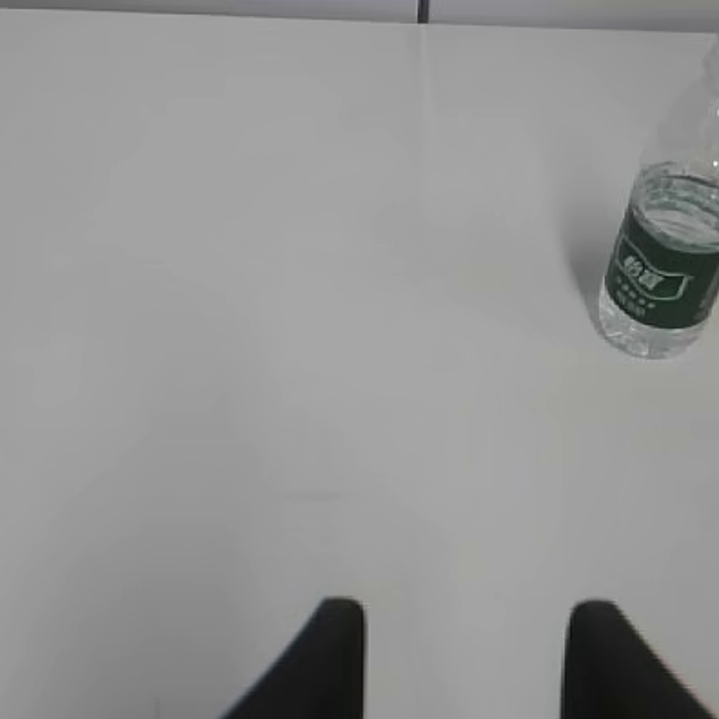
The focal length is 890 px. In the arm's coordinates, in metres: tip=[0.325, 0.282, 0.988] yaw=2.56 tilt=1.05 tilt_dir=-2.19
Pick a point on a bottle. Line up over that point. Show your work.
Bottle: at (689, 209)
Spot straight below the gripper: below the image
Offset right in the image ≈ 0.109 m
Offset up in the image ≈ 0.276 m
Image right, in the arm's axes = (cos(yaw), sin(yaw)) = (cos(2.56), sin(2.56)) = (-0.836, 0.549)
Image up, in the arm's axes = (-sin(yaw), cos(yaw)) = (-0.549, -0.836)
Move = offset right * image right + offset up * image up = 0.109 * (-0.836, 0.549) + 0.276 * (-0.549, -0.836) = (-0.243, -0.171) m
Goal = tip + move = (0.325, 0.282) + (-0.243, -0.171) = (0.082, 0.111) m
Length of the move = sqrt((-0.243)^2 + (-0.171)^2) = 0.297 m
Lined up to begin with (within 0.02 m)? 0.297 >= 0.02, so no
